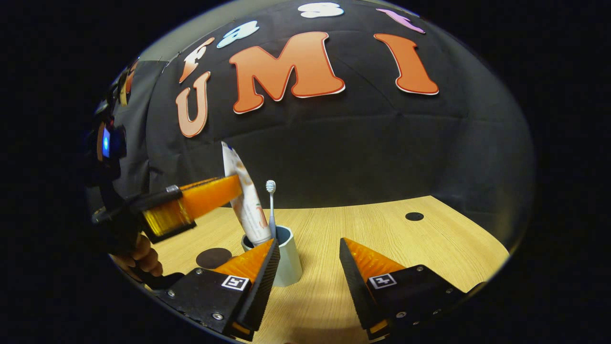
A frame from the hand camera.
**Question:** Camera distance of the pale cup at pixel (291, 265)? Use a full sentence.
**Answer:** Relative to the camera, the pale cup at pixel (291, 265) sits at a depth of 177 millimetres.

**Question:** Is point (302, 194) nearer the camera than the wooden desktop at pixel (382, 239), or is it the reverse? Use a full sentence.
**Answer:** Of the two, point (302, 194) and the wooden desktop at pixel (382, 239), the one nearest the camera is the wooden desktop at pixel (382, 239).

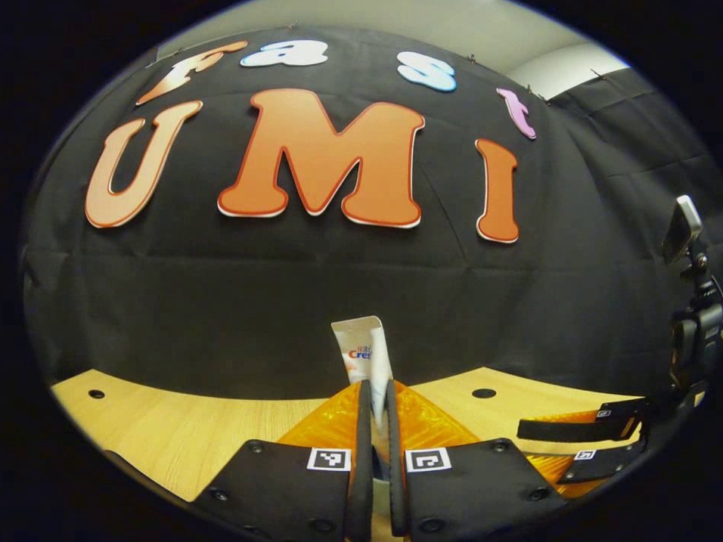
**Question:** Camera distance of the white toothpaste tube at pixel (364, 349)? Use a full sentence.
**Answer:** Relative to the camera, the white toothpaste tube at pixel (364, 349) sits at a depth of 140 millimetres.

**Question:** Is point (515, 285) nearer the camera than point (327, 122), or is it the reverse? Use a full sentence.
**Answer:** Of the two, point (515, 285) and point (327, 122), the one nearest the camera is point (327, 122).

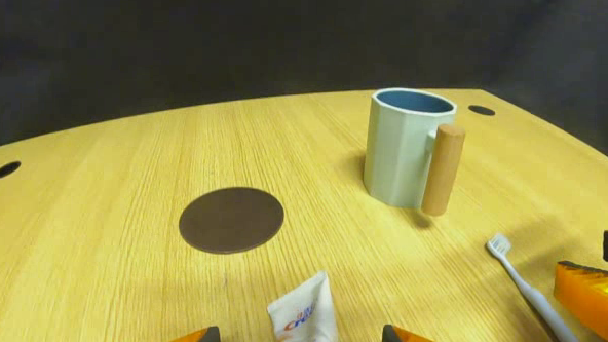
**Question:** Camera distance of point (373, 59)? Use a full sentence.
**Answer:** Relative to the camera, point (373, 59) sits at a depth of 513 millimetres.

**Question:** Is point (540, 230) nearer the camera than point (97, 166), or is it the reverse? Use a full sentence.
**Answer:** Of the two, point (540, 230) and point (97, 166), the one nearest the camera is point (540, 230).

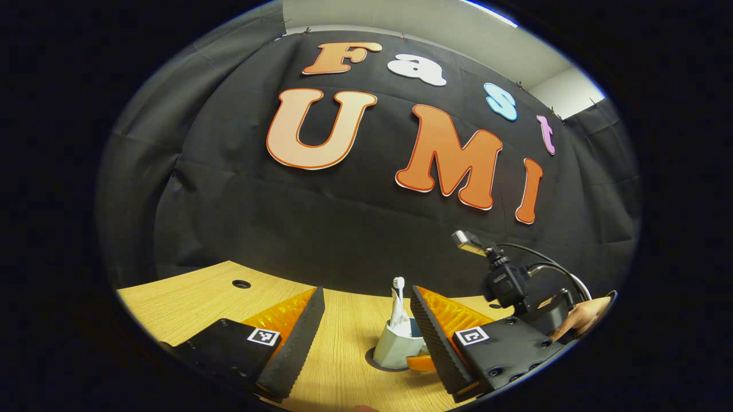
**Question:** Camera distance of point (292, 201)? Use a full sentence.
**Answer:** Relative to the camera, point (292, 201) sits at a depth of 497 millimetres.

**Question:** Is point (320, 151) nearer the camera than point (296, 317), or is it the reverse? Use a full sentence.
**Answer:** Of the two, point (320, 151) and point (296, 317), the one nearest the camera is point (296, 317).

